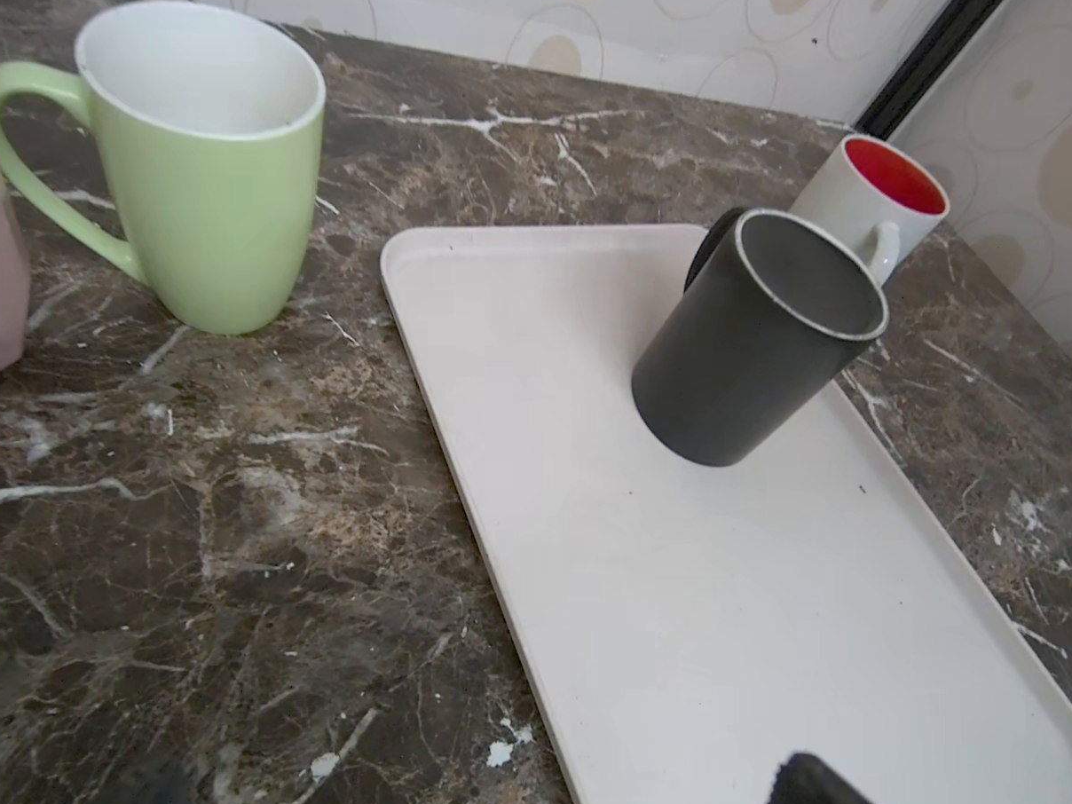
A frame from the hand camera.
Is the black mug at 777,314's pixel x-coordinate greater than half the image width?
Answer:
yes
Which way should the black mug at 777,314 be pushed to move it toward the middle of the photo, right or left?
Answer:
left
